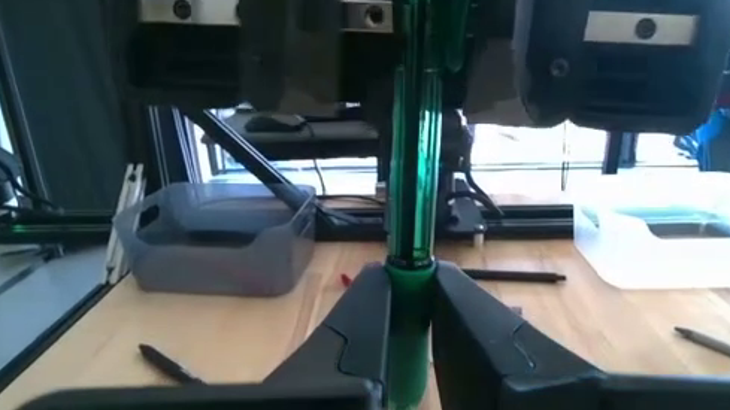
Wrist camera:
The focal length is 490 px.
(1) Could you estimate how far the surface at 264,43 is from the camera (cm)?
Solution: 10.4 cm
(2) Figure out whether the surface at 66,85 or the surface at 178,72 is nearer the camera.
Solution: The surface at 178,72
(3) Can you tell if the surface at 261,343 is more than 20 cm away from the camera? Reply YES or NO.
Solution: YES
